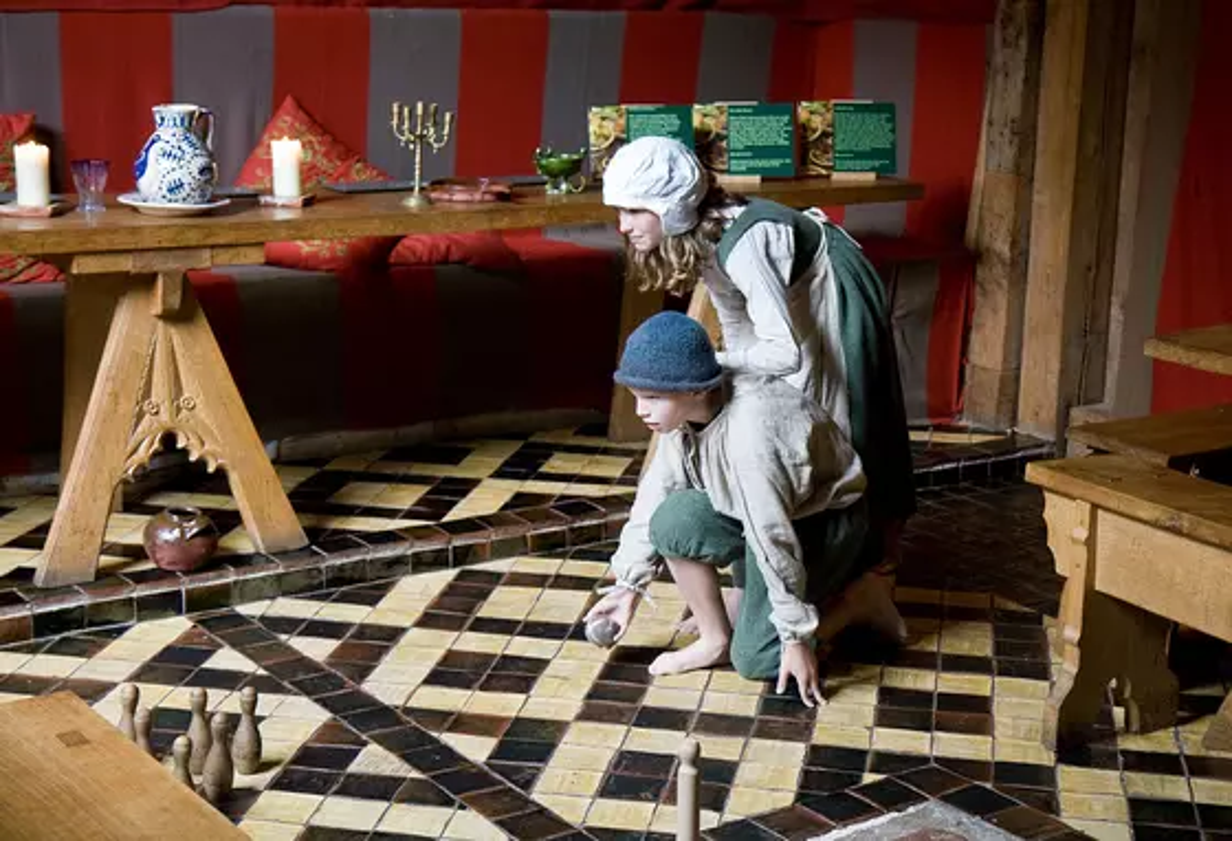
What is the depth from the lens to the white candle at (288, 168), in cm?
529.9
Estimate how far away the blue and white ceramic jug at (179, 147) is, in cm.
505.1
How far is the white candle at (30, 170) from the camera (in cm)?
496.5
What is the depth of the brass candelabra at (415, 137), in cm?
572.3
